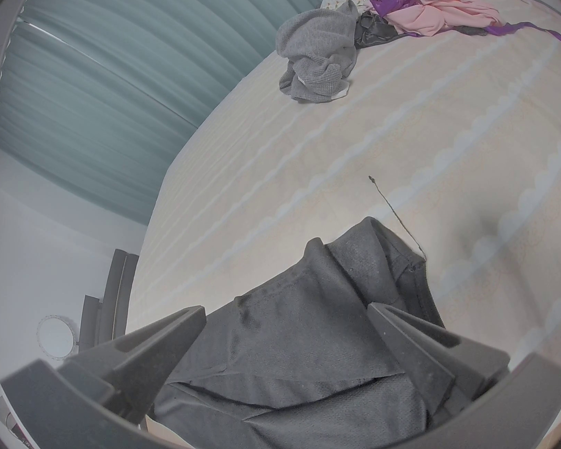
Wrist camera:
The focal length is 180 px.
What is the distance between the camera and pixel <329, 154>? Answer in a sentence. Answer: From the lens, pixel <329, 154> is about 20 cm away.
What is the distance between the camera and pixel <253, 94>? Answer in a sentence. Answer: From the lens, pixel <253, 94> is about 53 cm away.
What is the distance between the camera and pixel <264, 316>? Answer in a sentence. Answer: From the lens, pixel <264, 316> is about 17 cm away.
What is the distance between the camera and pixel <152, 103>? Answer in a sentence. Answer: From the lens, pixel <152, 103> is about 105 cm away.
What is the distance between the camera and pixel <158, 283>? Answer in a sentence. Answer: From the lens, pixel <158, 283> is about 44 cm away.
